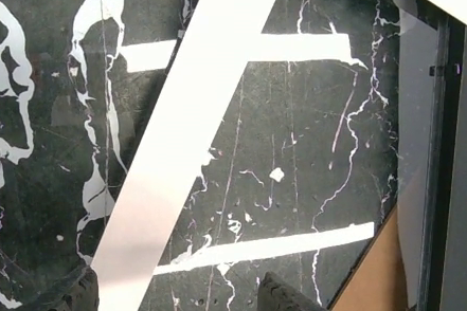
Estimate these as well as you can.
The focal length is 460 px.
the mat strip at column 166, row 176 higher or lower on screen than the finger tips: higher
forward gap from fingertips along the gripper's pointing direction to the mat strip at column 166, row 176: 5 centimeters
